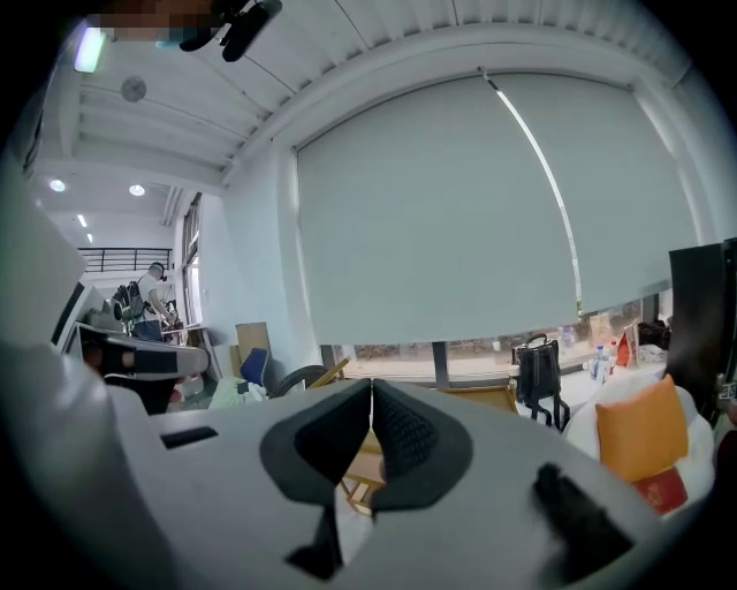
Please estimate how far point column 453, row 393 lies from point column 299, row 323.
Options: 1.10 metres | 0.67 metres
1.10 metres
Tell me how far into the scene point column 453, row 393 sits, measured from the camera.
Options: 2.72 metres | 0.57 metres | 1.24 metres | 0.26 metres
0.57 metres
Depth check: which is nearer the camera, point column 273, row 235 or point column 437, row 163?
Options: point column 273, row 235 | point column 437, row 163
point column 437, row 163
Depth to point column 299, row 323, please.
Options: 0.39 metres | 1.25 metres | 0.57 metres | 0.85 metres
1.25 metres
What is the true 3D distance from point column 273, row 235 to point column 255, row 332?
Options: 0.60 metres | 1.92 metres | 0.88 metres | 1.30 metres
0.88 metres
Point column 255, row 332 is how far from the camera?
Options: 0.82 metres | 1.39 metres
1.39 metres
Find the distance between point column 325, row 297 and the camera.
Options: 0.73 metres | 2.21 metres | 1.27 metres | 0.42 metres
1.27 metres
